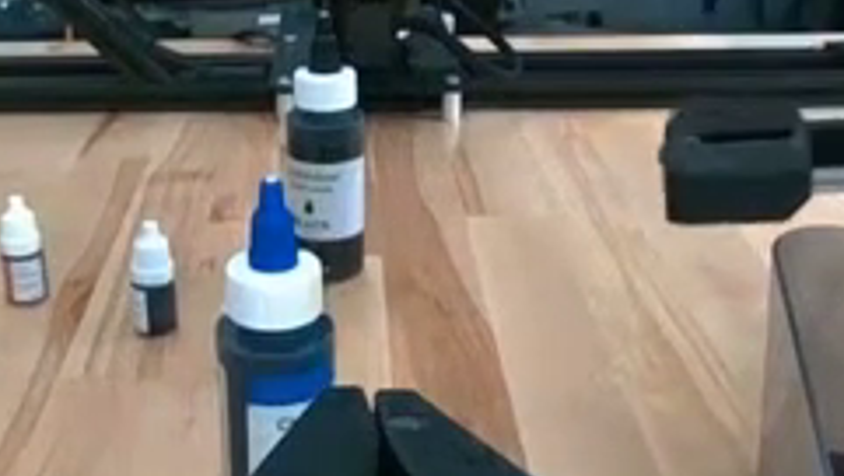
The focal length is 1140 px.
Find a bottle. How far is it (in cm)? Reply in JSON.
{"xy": [271, 337], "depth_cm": 31.4}
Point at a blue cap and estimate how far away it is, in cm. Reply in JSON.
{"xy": [271, 253], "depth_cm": 31.3}
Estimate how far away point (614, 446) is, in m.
0.401
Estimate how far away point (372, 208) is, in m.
0.602
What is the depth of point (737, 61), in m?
0.779
